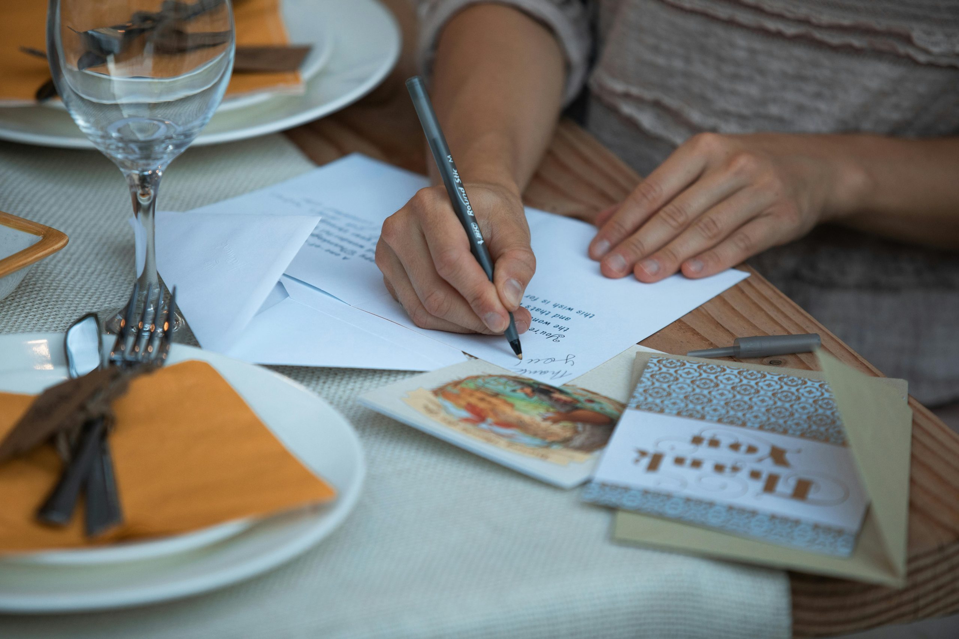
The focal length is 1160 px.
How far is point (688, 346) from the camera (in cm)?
57.4
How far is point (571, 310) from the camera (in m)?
0.610
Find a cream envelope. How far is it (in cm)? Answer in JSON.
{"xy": [875, 466], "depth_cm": 44.8}
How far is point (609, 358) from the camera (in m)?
0.561
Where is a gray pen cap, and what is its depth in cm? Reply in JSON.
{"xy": [764, 346], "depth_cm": 55.9}
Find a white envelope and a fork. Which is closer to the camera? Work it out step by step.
White envelope: at (275, 304), depth: about 59.1 cm
Fork: at (93, 437), depth: about 43.3 cm
Compare the depths: 43.3 < 59.1
Closer to the camera: fork
